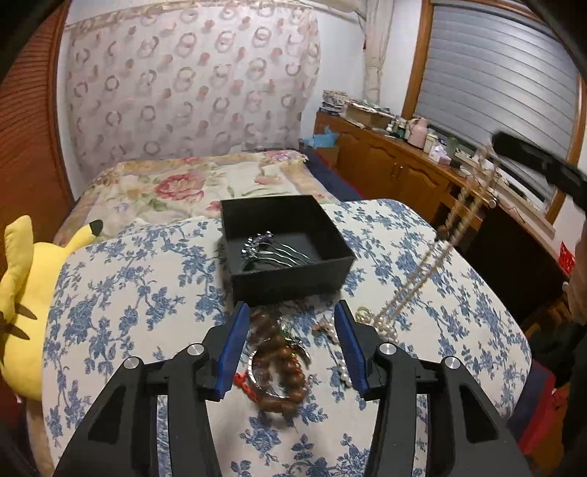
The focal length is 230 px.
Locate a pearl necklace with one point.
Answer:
(426, 272)

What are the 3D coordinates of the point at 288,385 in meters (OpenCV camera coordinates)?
(-0.004, 0.118, 0.172)

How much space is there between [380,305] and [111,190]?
46.59 inches

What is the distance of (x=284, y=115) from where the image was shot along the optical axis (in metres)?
1.864

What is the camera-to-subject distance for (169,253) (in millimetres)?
267

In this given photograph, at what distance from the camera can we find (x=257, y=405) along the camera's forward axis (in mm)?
156

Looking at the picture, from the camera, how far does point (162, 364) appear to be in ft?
0.220

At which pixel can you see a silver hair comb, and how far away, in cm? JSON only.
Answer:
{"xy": [273, 251], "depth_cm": 29.4}

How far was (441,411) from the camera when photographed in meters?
0.046

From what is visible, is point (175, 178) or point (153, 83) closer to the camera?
point (175, 178)

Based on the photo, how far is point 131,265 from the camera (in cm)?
24.1

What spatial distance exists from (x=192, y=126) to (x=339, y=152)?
132.7 centimetres

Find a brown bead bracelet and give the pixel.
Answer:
(281, 356)

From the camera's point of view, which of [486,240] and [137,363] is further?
[486,240]

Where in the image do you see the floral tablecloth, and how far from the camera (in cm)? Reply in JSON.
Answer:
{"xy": [128, 294], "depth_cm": 21.0}

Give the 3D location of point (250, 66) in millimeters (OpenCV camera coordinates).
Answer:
(-372, -1568, 1430)

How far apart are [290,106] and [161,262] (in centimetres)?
208.1

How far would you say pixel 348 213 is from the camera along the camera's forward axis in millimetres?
398

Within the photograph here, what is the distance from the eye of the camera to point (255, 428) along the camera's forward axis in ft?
0.460

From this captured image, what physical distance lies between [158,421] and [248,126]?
2.149 metres

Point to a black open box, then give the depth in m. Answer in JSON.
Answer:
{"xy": [332, 262], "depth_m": 0.218}

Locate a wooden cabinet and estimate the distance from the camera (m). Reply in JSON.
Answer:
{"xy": [400, 174], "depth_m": 1.351}
